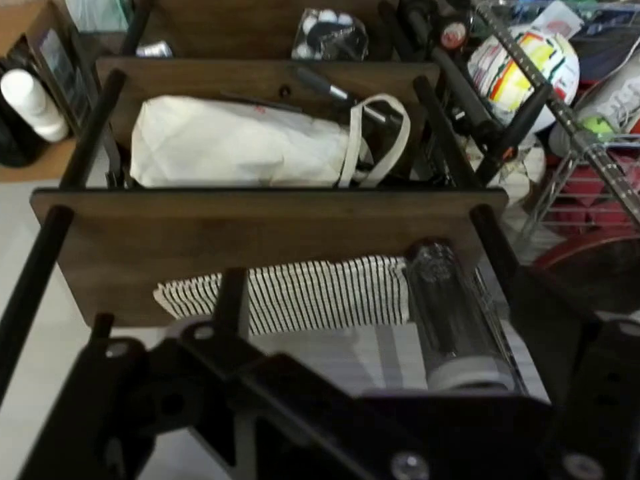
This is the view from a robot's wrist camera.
Find the depth of the spot at (247, 460). I need it in inches. Reply in plain English.
Answer:
3.9 inches, roughly.
Tell me the distance from the viewpoint to the spot at (571, 338). I need it in inches. Reply in plain English.
Answer:
I'd estimate 5.2 inches.
Taking 5.4 inches as the threshold, is the spot at (447, 417) beyond it from the camera?
Answer:
no
For the white cloth bag @ (243, 143) and the spot at (231, 341), whose distance to the camera is larger? Reply in plain English.
Answer:
the white cloth bag @ (243, 143)
Work out how far the spot at (345, 380) is from the camera's viewpoint. I need it in inches. Reply in plain English.
Answer:
Depth: 34.8 inches.
Tell me the distance between the white cloth bag @ (243, 143) and the spot at (231, 341). I need it in inches. Reply in plain English.
Answer:
That's roughly 15.3 inches.
Work out how far the spot at (583, 411) is from the camera's viewpoint. I need it in inches. Reply in plain English.
Answer:
I'd say 3.4 inches.
